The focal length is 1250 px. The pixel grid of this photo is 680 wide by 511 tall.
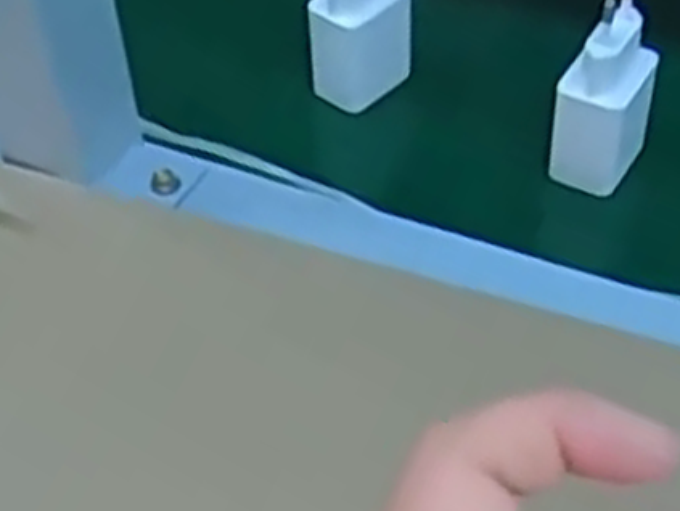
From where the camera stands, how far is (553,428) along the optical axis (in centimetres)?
20.0

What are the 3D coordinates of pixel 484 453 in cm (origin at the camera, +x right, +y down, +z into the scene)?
(2.3, 3.1, 19.7)

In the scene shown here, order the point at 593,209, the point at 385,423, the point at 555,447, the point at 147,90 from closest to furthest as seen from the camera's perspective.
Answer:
the point at 555,447, the point at 385,423, the point at 593,209, the point at 147,90

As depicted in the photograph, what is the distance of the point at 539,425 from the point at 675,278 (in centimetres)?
33.0

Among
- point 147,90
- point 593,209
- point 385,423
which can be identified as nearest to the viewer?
point 385,423

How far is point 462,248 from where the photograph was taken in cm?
46.9

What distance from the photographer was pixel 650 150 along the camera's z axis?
1.708ft

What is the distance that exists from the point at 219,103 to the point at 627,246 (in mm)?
373

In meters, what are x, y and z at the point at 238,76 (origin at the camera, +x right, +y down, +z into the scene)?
(-0.067, -0.118, 0.826)

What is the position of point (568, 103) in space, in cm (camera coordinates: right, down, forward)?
(8.6, -5.7, 47.4)

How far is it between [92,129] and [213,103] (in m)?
0.370

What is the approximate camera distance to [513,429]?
0.199 metres

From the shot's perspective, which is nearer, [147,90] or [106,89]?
[106,89]

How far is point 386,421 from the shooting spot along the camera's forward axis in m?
0.449

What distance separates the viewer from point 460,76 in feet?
2.087

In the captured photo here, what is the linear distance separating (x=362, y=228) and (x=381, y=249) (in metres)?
0.017

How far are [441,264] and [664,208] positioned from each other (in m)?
0.115

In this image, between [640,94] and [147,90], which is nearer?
[640,94]

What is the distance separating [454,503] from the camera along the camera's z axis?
19.4cm

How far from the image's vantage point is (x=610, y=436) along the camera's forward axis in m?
0.199

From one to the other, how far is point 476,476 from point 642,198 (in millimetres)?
347

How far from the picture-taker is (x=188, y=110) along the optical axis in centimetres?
82.4

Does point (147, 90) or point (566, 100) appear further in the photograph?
point (147, 90)
